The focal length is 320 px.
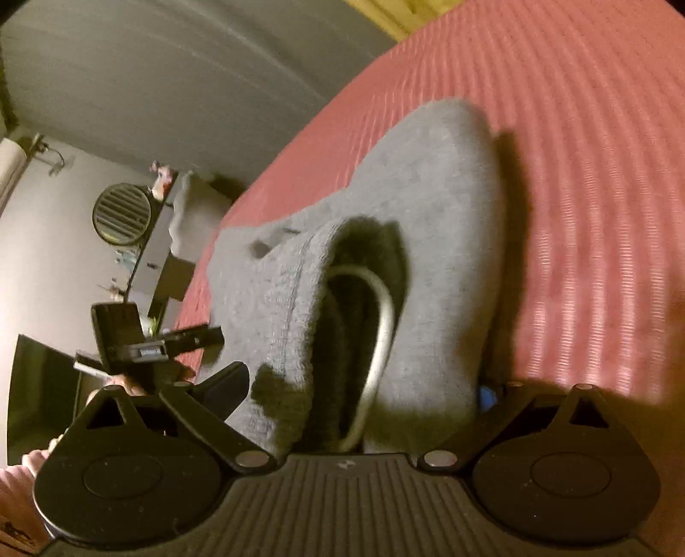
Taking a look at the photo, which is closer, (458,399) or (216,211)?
(458,399)

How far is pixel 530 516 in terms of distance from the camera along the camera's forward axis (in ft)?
0.115

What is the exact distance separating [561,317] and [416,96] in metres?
0.257

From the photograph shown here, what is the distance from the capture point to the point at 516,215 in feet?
0.463

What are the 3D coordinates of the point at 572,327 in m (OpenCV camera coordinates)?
(0.091, 0.017, 0.101)

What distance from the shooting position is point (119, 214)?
6.385ft

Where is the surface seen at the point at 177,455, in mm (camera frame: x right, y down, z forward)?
(-35, 35, 51)

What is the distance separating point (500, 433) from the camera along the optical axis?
6.2cm

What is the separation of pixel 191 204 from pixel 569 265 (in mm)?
1966

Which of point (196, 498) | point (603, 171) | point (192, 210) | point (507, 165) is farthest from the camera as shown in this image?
point (192, 210)

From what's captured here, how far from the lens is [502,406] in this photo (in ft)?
0.240

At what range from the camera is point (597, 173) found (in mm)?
106

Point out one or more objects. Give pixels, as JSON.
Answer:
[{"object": "pants", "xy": [445, 205]}]

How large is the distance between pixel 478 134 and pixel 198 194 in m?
1.993

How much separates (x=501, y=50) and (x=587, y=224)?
184mm

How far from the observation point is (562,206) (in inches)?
4.74

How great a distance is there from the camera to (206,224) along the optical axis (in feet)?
5.820

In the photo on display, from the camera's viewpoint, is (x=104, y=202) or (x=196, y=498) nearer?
(x=196, y=498)
